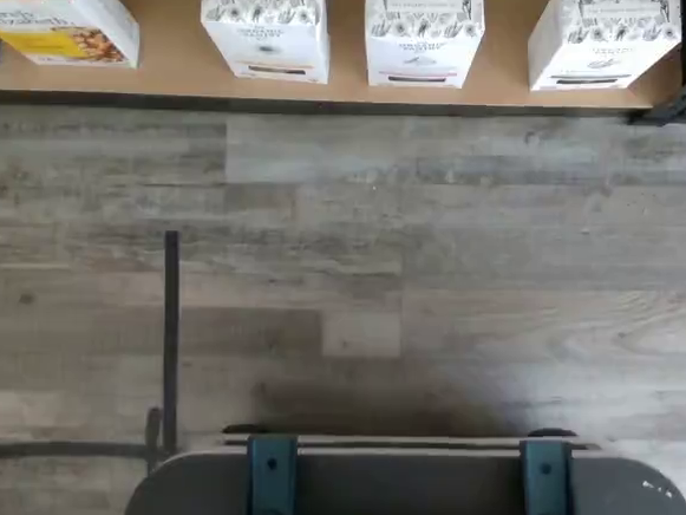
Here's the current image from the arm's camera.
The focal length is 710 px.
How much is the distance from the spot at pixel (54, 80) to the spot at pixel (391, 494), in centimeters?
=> 67.4 centimeters
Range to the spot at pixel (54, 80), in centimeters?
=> 93.3 centimeters
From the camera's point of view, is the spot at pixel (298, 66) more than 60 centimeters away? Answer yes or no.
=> yes
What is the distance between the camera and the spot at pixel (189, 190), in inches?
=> 38.9 inches
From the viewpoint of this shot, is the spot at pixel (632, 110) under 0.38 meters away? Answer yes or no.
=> no
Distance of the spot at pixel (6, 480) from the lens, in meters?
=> 0.970 meters
